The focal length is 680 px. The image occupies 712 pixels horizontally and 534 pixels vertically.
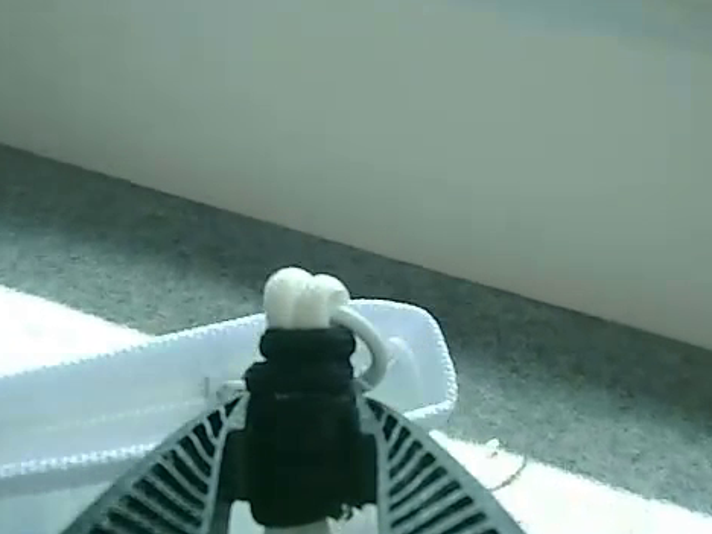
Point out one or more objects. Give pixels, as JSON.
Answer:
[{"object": "pouch", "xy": [67, 419]}]

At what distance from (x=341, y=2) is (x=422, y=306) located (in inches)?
8.80

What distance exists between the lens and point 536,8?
1.456 ft

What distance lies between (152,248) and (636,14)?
0.372m

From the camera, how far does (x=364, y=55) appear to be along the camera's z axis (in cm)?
49.2

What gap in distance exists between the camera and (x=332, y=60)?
0.500m

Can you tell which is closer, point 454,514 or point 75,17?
point 454,514

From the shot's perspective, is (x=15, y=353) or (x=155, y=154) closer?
(x=15, y=353)

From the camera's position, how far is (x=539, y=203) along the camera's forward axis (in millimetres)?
511

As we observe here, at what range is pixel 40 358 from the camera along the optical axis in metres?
0.415

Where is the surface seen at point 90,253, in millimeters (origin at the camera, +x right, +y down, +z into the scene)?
(-199, -10, 512)

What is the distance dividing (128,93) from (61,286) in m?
0.182

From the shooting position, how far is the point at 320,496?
0.114 metres

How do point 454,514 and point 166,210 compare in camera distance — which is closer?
point 454,514

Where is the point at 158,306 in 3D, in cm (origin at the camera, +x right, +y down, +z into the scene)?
(-13.6, 2.7, 47.2)

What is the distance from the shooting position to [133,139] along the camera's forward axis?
0.587 metres

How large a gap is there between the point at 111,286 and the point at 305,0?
0.242 meters

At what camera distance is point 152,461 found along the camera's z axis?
102 millimetres
